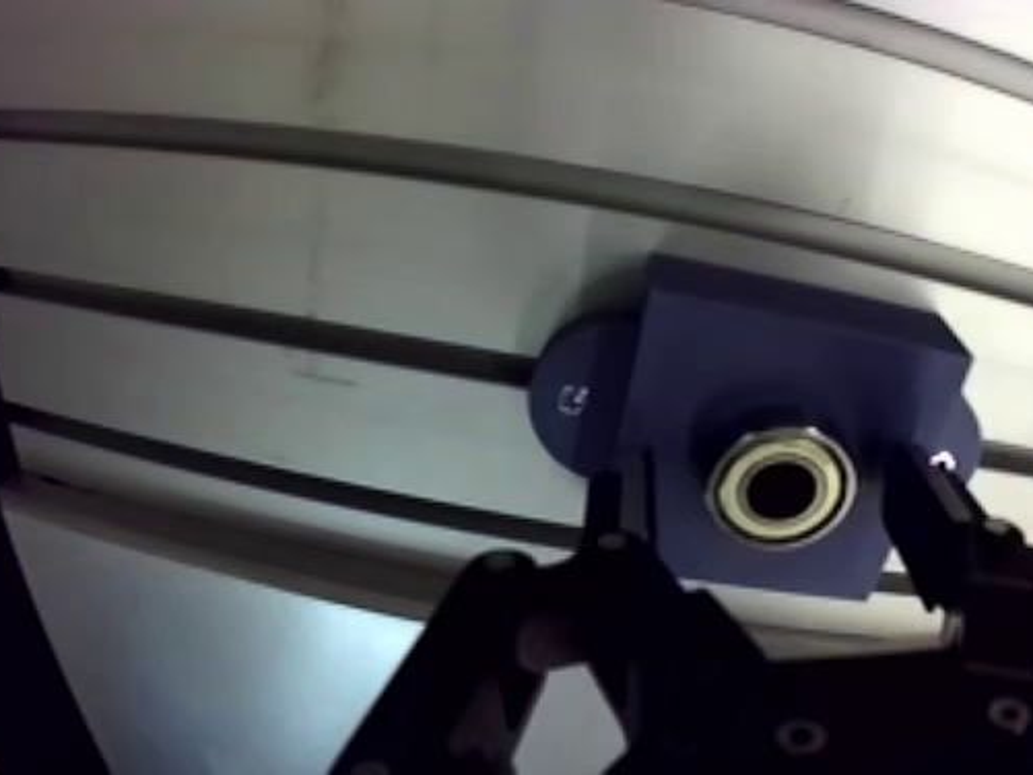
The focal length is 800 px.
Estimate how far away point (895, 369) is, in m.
0.168
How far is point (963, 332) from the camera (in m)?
0.191
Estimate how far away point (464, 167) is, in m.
0.179
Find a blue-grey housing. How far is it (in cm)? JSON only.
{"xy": [796, 382], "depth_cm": 17.0}
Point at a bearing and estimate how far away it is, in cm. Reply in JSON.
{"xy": [782, 485], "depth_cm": 17.5}
